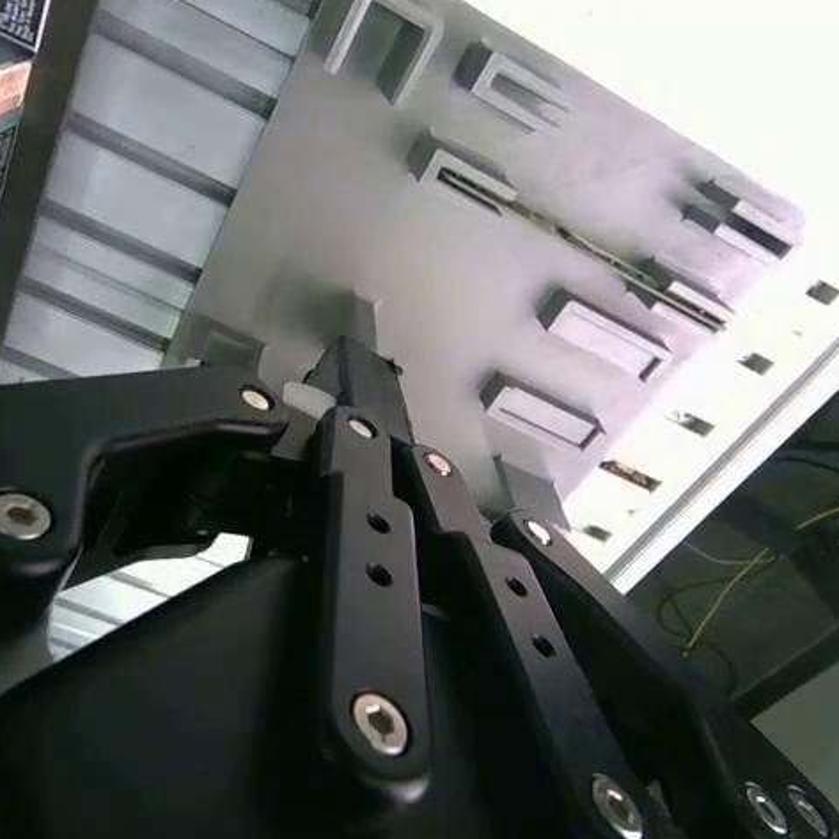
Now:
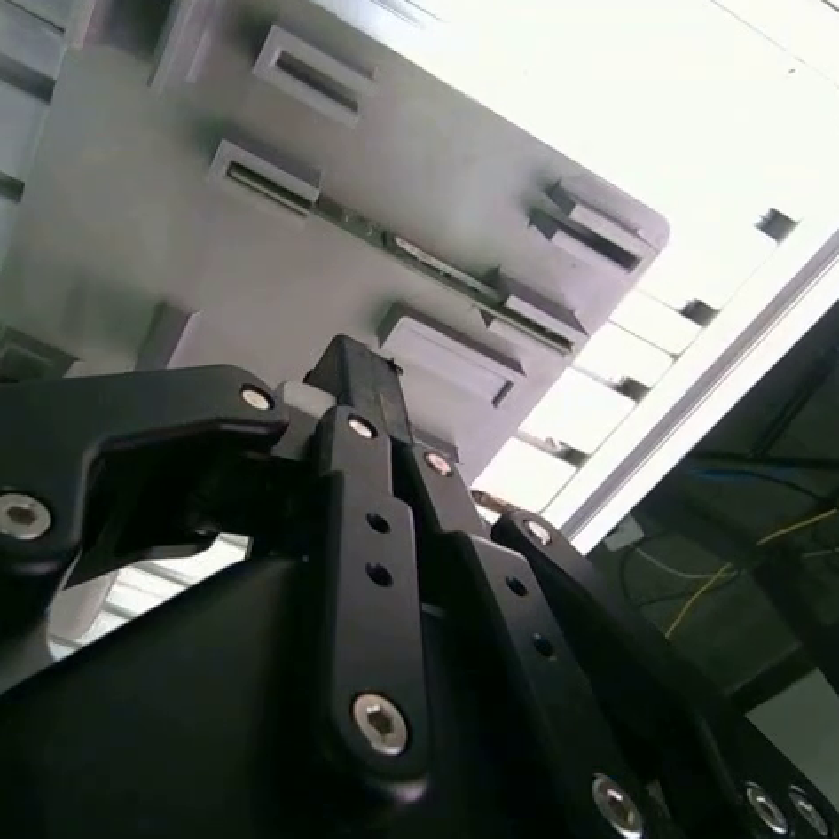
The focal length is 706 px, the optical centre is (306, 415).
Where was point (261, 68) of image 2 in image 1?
[480, 87]
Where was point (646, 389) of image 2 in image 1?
[770, 364]
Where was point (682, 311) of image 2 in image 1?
[807, 292]
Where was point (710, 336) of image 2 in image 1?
[830, 315]
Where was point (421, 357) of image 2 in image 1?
[581, 337]
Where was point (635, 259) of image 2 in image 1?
[786, 247]
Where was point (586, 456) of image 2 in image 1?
[710, 427]
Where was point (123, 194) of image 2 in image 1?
[326, 197]
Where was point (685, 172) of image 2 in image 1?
[823, 170]
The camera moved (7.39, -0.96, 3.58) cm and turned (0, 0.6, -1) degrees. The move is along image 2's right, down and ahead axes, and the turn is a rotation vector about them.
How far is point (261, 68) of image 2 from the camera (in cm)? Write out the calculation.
Match in image 1: (480, 87)
Lens distortion: small
Corrected for the turn = (480, 87) rotated by (0, -0.6, 1) degrees = (478, 91)
Disparity in x = 478 - 261 = 217 px
Pixels from centre = 478 - 306 = 172 px
Depth = (focal length * move right - pixels from centre * move ahead) / disparity = (706 * 7.39 - 172 * 3.58) / 217 = (5217.34 - 615.76) / 217 = 4601.58 / 217 = 21.2 cm
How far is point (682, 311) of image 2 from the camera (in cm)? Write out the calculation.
Match in image 1: (807, 292)
Lens distortion: too large to triangulate
Estimated depth ~ 28.0 cm
